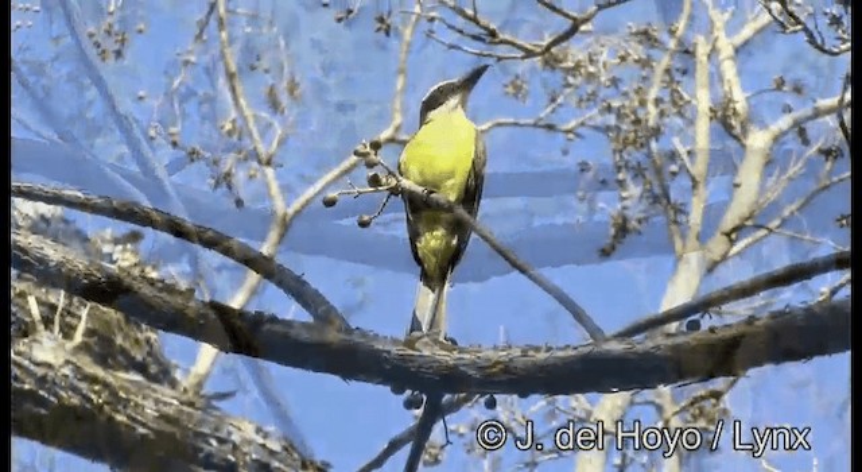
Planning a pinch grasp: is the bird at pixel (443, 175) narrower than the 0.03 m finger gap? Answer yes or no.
no
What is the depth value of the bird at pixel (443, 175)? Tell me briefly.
Roughly 1.29 m.
